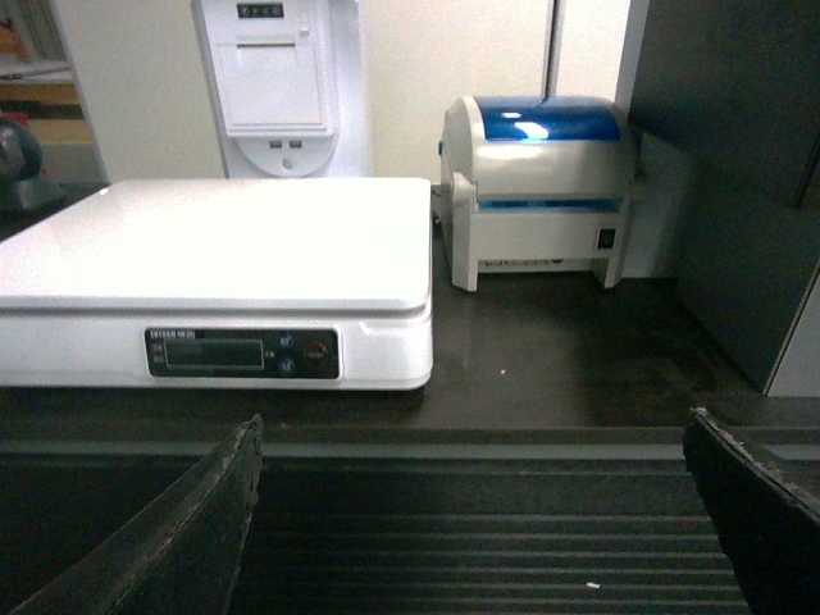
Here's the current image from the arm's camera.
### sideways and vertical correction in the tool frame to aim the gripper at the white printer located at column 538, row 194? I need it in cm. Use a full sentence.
To center the white printer located at column 538, row 194 on the tool axis, the gripper moves 9.6 centimeters to the right and 7.0 centimeters down.

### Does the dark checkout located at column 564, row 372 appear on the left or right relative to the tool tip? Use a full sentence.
The dark checkout located at column 564, row 372 lies to the gripper's right.

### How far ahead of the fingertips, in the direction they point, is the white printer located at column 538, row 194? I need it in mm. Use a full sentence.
The white printer located at column 538, row 194 lies ahead of the gripper tips, along the gripper axis, by 399 millimeters.

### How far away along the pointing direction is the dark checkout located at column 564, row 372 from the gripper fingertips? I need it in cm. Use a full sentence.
The approach depth from the fingertips to the dark checkout located at column 564, row 372 is about 26.5 centimeters.

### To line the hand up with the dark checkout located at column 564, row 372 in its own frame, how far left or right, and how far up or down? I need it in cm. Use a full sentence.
To center the dark checkout located at column 564, row 372 on the tool axis, the gripper moves 10.4 centimeters to the right and 17.6 centimeters down.

